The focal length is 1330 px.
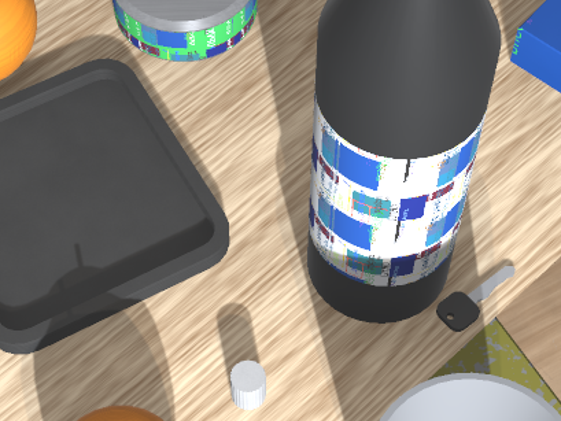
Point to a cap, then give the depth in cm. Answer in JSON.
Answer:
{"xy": [248, 384], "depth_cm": 64.6}

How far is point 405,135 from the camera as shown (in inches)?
21.54

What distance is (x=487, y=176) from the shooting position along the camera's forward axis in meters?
0.738

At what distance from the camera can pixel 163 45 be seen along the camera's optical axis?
76.4cm

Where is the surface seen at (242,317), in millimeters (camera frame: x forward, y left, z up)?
(690, 20, -56)

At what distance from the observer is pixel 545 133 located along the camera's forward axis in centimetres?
75.4

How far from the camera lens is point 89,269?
27.61 inches

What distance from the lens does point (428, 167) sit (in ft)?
1.869

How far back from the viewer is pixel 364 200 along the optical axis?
59.5 centimetres

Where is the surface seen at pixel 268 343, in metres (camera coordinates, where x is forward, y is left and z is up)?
(0.682, 0.006, -0.069)

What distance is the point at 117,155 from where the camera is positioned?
2.429 ft
